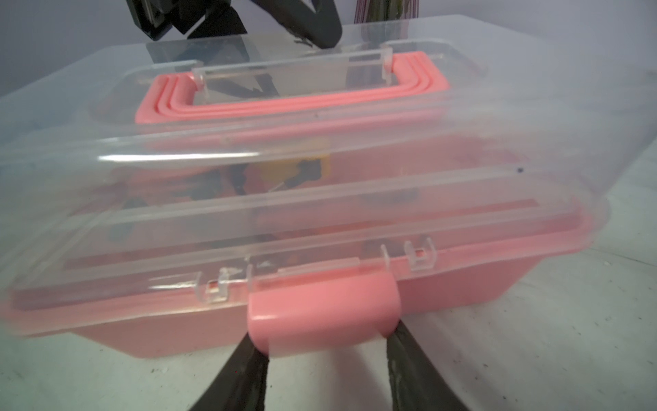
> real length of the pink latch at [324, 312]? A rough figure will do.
2 inches
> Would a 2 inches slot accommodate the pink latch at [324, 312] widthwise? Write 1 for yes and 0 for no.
1
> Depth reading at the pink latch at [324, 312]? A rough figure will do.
3 inches
